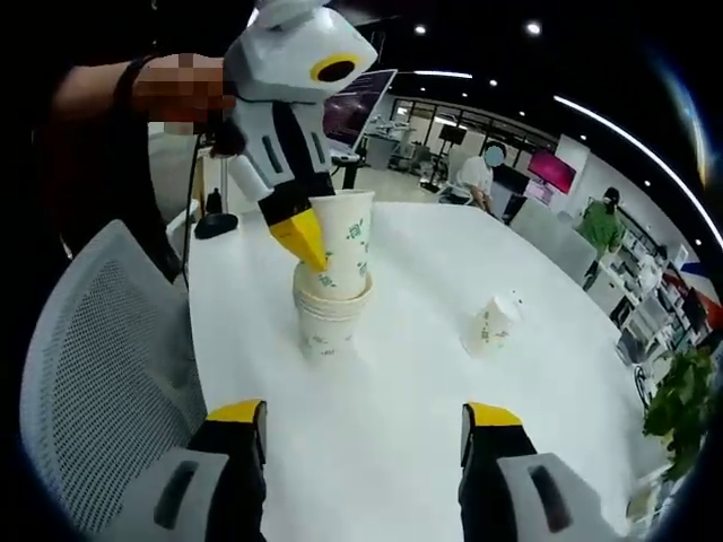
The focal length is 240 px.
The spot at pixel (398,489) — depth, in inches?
Roughly 6.5 inches.

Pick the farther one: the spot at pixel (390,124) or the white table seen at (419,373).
The spot at pixel (390,124) is the farther one.

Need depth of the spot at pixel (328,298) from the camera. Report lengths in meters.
Close to 0.194 meters.

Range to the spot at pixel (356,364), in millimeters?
273 millimeters, roughly.

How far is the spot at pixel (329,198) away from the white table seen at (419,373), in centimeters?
23.1 centimeters or so.

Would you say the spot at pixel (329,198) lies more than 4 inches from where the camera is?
Yes.

